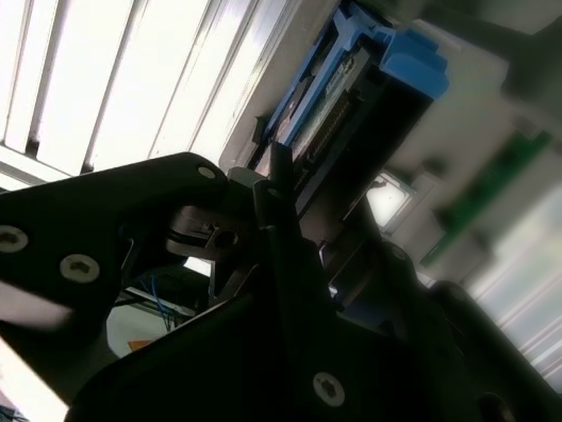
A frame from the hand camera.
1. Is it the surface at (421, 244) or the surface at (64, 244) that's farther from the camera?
surface at (421, 244)
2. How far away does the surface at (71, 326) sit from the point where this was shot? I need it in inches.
2.6
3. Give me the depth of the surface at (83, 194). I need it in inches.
3.4
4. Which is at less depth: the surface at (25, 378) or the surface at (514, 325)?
surface at (25, 378)
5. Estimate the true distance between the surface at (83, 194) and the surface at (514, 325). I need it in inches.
14.9
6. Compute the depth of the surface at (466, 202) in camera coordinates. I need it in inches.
10.9
